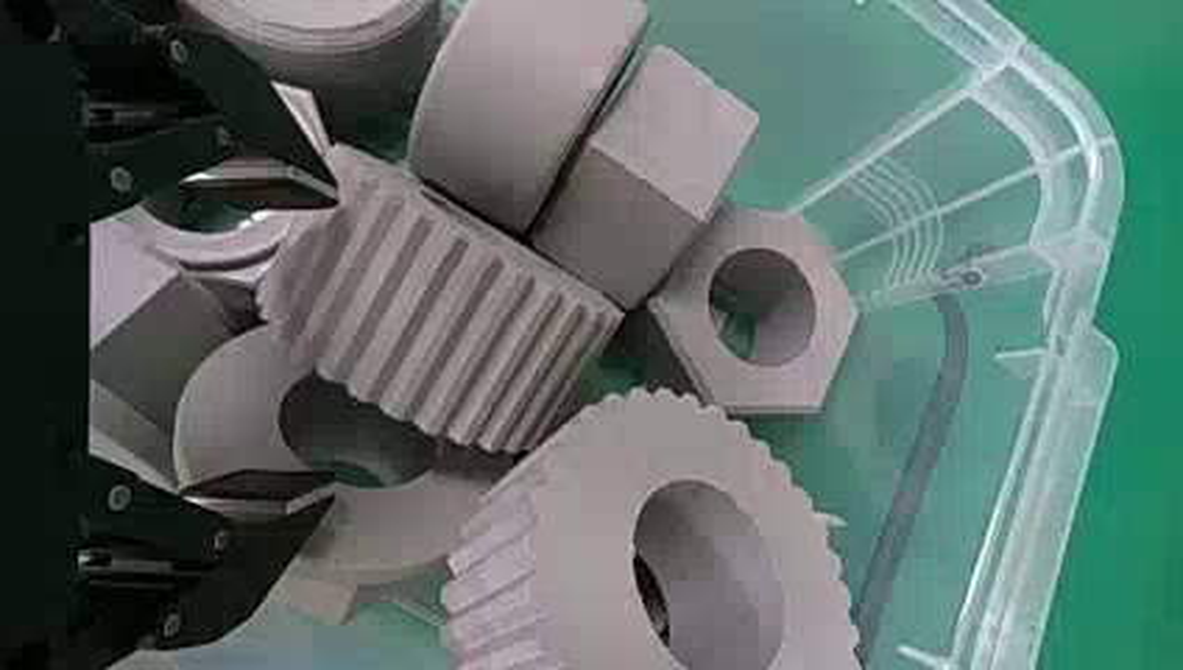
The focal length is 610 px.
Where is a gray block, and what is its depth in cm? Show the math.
Pixel: (634, 205)
Edge pixels: (589, 139), (709, 219)
Size in pixels = sqrt((709 - 589)^2 + (219 - 139)^2) = 144 px
Actual size: about 4.7 cm
Distance = focal length * actual size / size in pixels = 610 * 4.7 / 144 = 19.9 cm
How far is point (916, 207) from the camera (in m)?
0.249
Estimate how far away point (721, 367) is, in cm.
23.4
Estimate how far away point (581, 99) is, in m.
0.185
